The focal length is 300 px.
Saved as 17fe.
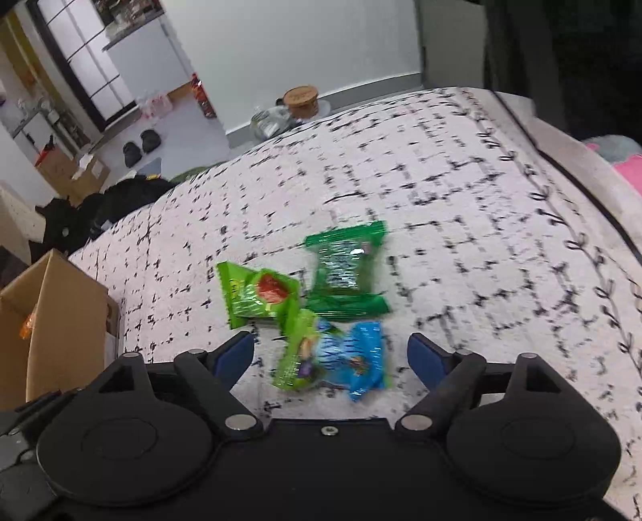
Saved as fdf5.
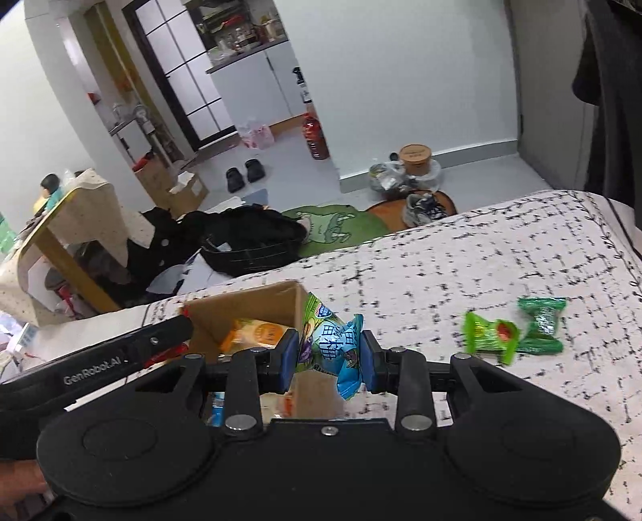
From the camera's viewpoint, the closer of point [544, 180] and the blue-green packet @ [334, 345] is the blue-green packet @ [334, 345].
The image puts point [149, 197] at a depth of 155cm.
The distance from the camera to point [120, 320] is 50cm.
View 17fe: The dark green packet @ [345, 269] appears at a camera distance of 16cm.
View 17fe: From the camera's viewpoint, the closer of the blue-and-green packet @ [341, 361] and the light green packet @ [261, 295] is the blue-and-green packet.
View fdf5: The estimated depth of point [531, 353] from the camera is 23cm.
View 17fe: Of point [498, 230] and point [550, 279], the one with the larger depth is point [498, 230].
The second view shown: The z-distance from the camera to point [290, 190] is 156cm.
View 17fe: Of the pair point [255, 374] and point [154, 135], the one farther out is point [154, 135].
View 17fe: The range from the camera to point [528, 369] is 7cm.
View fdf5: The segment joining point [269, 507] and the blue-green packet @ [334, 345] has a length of 9cm.
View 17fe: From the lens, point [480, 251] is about 18cm away.
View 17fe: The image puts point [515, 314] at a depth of 15cm.
